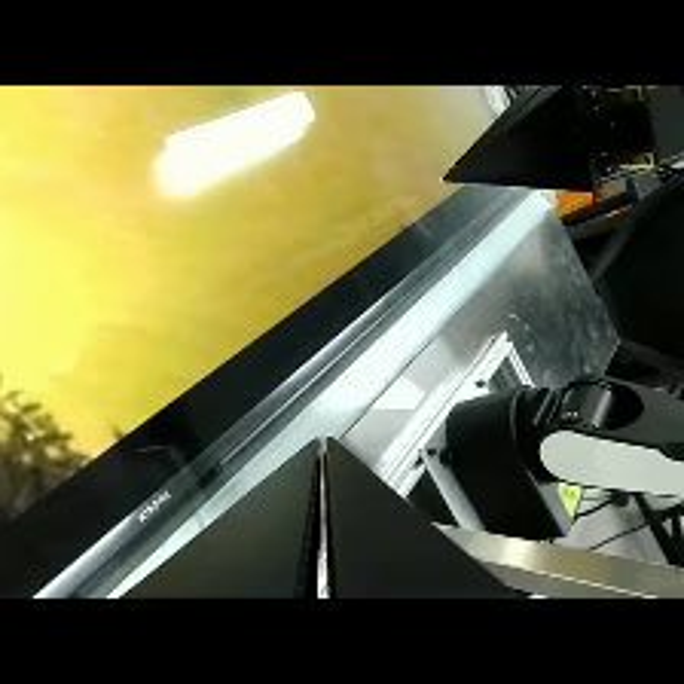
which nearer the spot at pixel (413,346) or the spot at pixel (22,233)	The spot at pixel (22,233).
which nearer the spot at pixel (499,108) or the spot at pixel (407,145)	The spot at pixel (407,145).
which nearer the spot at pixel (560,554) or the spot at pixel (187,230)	The spot at pixel (560,554).
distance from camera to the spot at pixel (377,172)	81cm.
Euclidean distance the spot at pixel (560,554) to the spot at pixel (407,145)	59cm.
